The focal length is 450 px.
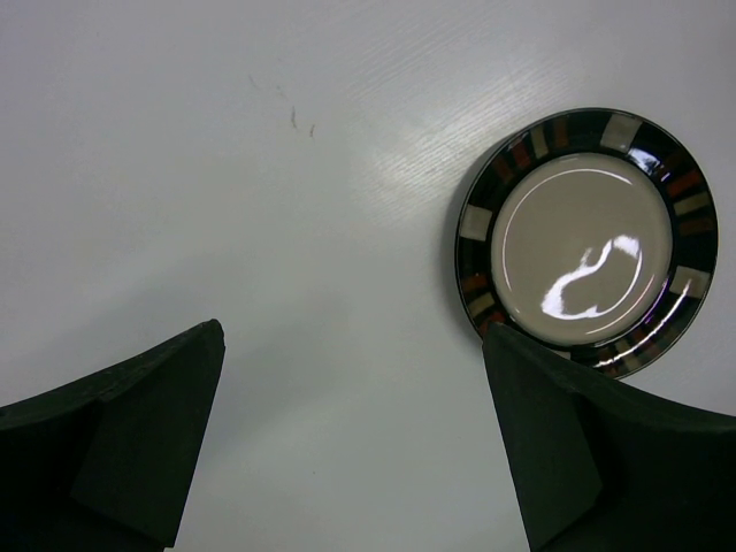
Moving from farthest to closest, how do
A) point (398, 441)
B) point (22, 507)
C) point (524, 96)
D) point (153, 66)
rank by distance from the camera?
point (398, 441), point (524, 96), point (153, 66), point (22, 507)

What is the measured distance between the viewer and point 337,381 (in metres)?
0.376

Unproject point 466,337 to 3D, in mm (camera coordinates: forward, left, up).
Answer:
(382, -80, -52)

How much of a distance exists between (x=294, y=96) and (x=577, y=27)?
0.234m

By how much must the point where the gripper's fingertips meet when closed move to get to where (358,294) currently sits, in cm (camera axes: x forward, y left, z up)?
(22.0, 0.5, 0.3)

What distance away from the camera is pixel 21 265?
342mm

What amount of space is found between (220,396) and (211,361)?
9.93 inches

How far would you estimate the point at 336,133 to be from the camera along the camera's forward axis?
0.352 meters

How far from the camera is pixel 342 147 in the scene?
0.354m

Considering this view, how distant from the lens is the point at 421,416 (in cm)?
38.7

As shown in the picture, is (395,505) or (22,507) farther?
(395,505)

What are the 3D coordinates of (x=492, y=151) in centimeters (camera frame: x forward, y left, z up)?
(36.5, -9.8, 10.2)

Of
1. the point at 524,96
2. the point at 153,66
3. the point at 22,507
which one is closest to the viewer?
the point at 22,507

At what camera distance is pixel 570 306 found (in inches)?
14.91

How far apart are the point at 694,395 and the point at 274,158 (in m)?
0.426

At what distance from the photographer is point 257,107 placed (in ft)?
1.130

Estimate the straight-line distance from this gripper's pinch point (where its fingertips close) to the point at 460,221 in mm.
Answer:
219

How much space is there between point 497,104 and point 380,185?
4.54 inches

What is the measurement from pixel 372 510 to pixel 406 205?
0.865 feet

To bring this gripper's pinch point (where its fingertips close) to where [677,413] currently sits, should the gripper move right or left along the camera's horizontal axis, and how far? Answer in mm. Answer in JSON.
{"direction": "right", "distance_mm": 56}

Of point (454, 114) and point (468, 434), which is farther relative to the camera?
point (468, 434)

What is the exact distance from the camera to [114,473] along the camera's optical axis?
8.7cm

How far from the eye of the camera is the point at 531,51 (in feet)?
1.174

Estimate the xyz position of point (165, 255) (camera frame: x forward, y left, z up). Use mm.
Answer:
(351, 162, 16)

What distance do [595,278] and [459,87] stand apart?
194mm

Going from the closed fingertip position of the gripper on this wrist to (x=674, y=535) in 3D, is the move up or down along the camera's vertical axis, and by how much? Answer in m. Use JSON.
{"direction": "down", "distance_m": 0.017}

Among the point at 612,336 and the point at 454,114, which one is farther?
the point at 612,336
